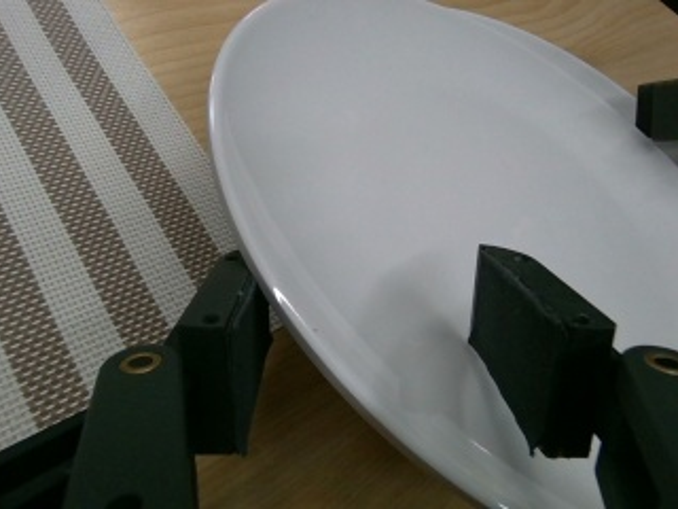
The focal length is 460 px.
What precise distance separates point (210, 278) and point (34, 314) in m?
0.058

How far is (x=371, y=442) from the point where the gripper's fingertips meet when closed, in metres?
0.043

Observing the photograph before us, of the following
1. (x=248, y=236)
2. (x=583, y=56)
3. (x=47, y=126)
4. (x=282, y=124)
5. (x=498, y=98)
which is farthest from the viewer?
(x=583, y=56)

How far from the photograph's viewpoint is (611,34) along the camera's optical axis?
1.119 feet

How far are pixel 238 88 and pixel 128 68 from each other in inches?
3.23

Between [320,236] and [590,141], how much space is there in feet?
0.502

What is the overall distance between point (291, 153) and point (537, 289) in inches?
2.54

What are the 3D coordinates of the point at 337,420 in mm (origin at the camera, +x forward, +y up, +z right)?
(122, -44, 0)

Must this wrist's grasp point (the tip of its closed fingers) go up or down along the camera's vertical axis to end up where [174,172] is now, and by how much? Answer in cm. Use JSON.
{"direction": "up", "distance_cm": 3.3}

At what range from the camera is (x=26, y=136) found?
0.442 ft

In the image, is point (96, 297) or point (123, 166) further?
point (123, 166)

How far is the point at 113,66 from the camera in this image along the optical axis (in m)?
0.161

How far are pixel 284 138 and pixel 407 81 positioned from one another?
0.079 metres

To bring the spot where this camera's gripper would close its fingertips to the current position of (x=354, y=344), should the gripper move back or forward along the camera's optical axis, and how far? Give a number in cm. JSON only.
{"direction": "back", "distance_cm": 2.4}

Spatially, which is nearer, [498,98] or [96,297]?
[96,297]

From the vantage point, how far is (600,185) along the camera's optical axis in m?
0.188

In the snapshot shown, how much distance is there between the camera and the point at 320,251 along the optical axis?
0.331 feet

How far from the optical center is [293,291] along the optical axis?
85 millimetres

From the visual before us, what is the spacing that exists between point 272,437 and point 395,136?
10.1cm

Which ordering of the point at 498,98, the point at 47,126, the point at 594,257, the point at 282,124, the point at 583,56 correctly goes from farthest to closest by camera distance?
the point at 583,56, the point at 498,98, the point at 594,257, the point at 47,126, the point at 282,124

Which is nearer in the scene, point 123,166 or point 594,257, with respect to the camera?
point 123,166

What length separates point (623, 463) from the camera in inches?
2.48

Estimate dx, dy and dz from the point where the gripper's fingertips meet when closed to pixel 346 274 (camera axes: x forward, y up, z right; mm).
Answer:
(-13, 3, -6)

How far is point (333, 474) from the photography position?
11.5 cm

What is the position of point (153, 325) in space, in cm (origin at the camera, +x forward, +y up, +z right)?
(11.8, -1.8, -4.8)

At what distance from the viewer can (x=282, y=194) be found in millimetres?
102

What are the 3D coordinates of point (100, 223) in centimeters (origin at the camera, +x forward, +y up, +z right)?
(12.8, 0.9, -6.7)
